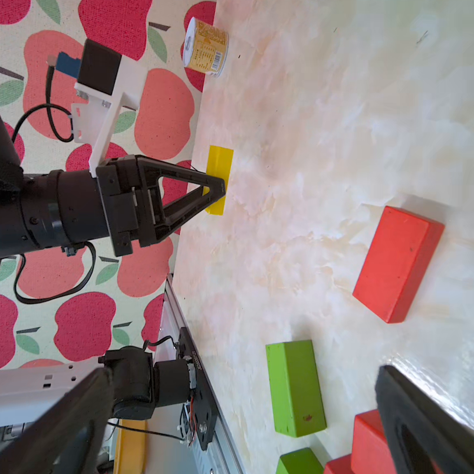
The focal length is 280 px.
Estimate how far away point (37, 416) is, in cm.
33.3
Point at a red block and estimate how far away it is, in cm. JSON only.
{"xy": [407, 237], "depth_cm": 15.7}
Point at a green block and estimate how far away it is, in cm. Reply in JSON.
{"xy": [297, 406], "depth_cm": 21.0}
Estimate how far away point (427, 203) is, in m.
0.163
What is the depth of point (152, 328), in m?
0.776
